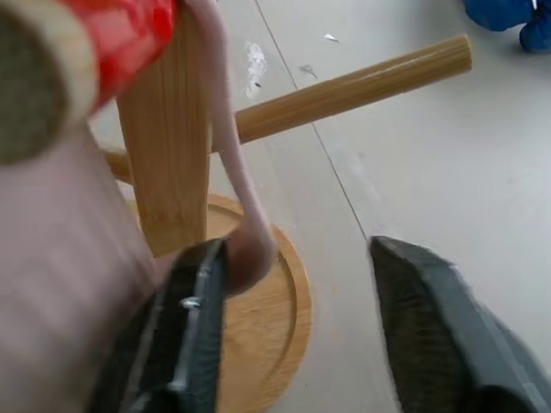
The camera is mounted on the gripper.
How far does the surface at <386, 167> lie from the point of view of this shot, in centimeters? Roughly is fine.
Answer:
Maybe 24 centimeters.
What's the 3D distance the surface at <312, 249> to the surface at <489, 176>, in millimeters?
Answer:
110 millimeters or so.
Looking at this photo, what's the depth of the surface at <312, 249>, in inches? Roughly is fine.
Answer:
About 8 inches from the camera.
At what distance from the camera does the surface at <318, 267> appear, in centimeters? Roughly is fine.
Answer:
Maybe 21 centimeters.
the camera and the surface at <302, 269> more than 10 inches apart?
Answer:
Nope
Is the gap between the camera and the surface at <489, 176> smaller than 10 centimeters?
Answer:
Nope
